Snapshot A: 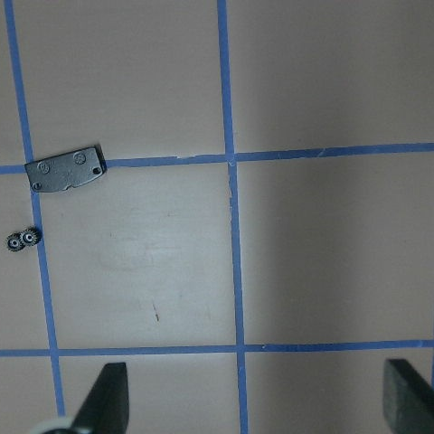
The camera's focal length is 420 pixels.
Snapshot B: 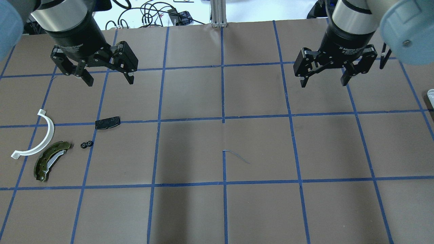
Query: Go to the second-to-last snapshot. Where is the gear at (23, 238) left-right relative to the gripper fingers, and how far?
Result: Left by 253 millimeters.
